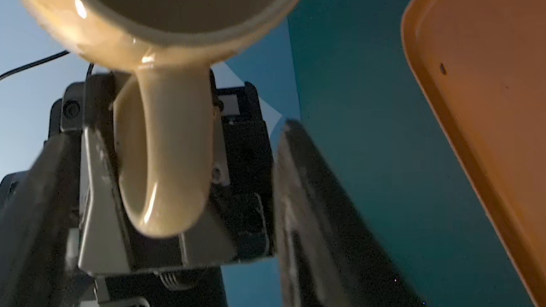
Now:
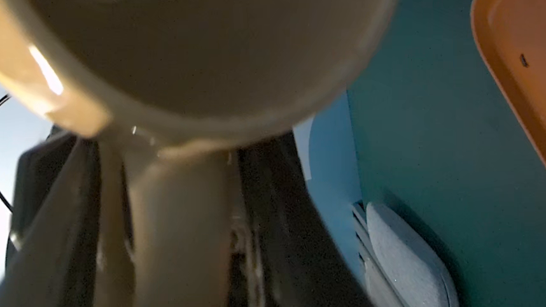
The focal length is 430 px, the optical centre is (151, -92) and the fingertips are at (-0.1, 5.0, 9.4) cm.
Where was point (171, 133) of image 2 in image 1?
[158, 42]
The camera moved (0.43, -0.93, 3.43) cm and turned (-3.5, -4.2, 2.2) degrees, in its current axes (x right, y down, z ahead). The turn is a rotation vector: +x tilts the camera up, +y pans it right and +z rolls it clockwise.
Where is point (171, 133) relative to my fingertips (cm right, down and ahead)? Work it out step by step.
Same point in image 1: (158, 42)
Lens distortion: small
Without the rotation = (158, 42) rotated by (3.5, 4.2, -2.2) degrees = (194, 13)
Disparity in y = 13 - 133 = -120 px
Pixels from centre = 13 - (-92) = 105 px
Depth = (focal length * move down - pixels from centre * move ahead) / disparity = (430 * (-0.93) - 105 * 3.43) / (-120) = (-399.9 - 360.15) / (-120) = -760.05 / (-120) = 6.3 cm
Right of the camera ~ 0.3 cm
Down from the camera ~ 3.1 cm
Offset = (right, down, depth) - fingertips = (0.3, 3.1, 6.3) - (-0.1, 5.0, 9.4) = (0.4, -1.9, -3.1) cm
Would closing now pinch that exact spot? no
